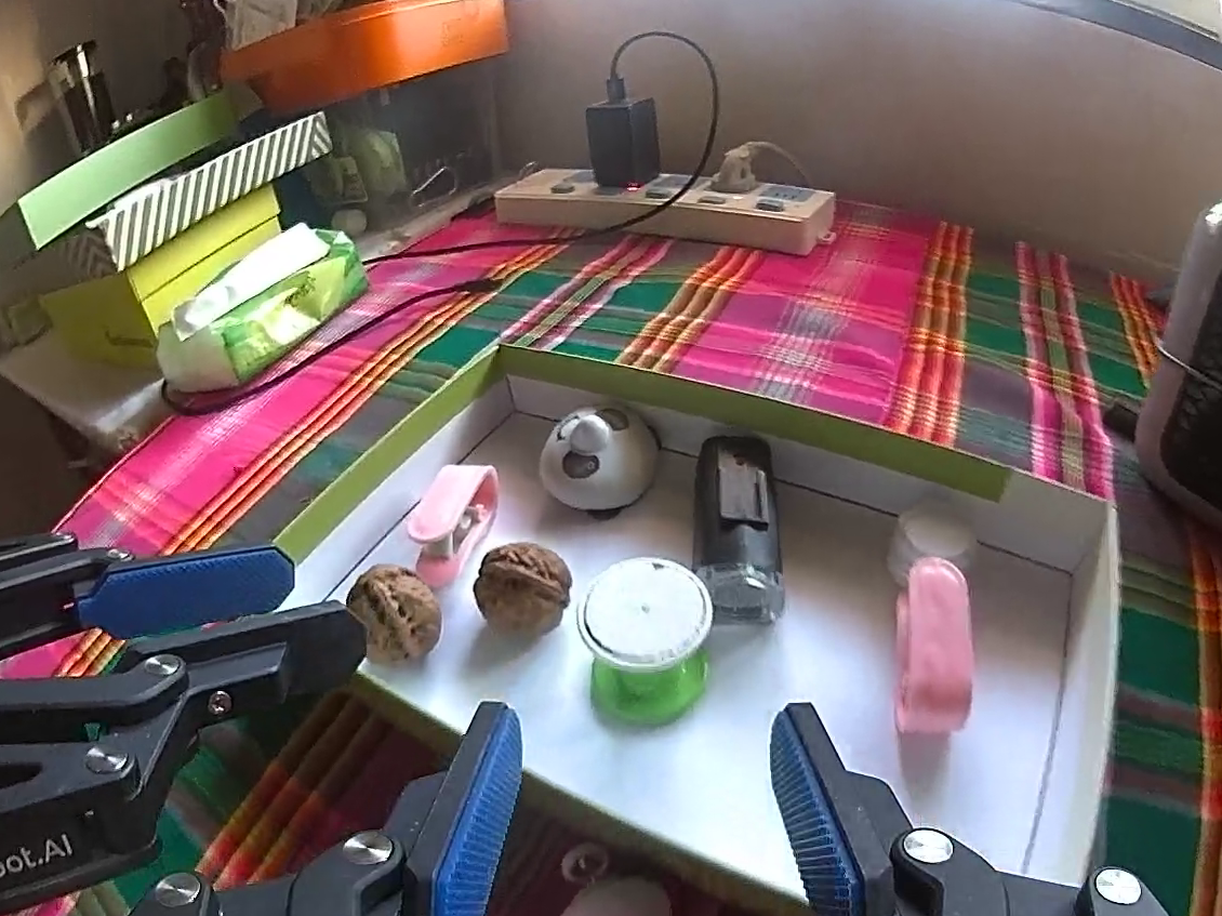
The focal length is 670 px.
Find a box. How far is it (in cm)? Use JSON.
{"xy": [1013, 785], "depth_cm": 15.4}
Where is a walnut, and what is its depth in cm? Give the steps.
Pixel: (388, 600)
Endpoints: (376, 566), (415, 659)
Span in the image = √((415 − 376)² + (659 − 566)²) = 101 px
Physical span ≈ 2.9 cm
Depth = focal length × physical span ÷ span in the image = 670 × 2.9 ÷ 101 = 19.2 cm
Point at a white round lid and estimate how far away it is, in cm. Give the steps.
Pixel: (647, 610)
Endpoints: (578, 614), (712, 614)
Span in the image = 712 − 578 = 134 px
Physical span ≈ 3.4 cm
Depth = focal length × physical span ÷ span in the image = 670 × 3.4 ÷ 134 = 17.0 cm
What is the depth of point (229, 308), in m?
0.332
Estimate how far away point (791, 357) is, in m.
0.303
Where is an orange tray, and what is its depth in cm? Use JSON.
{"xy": [347, 53], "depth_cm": 38.6}
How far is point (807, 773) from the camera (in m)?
0.096
